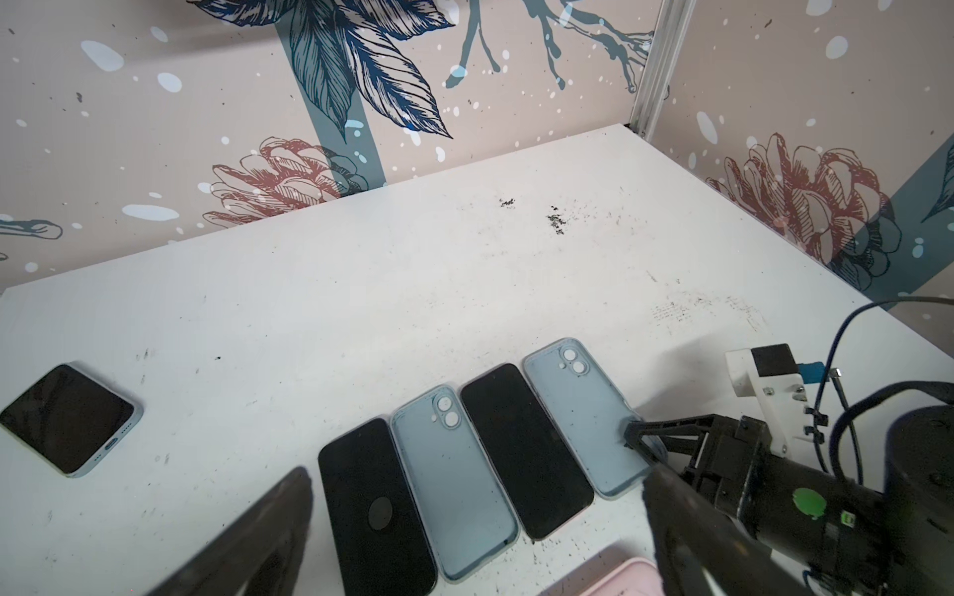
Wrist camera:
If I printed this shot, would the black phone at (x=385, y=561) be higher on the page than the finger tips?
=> No
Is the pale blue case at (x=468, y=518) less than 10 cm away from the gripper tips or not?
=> No
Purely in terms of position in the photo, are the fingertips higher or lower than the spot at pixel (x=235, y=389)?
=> Lower
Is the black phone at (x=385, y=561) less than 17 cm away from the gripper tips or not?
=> No
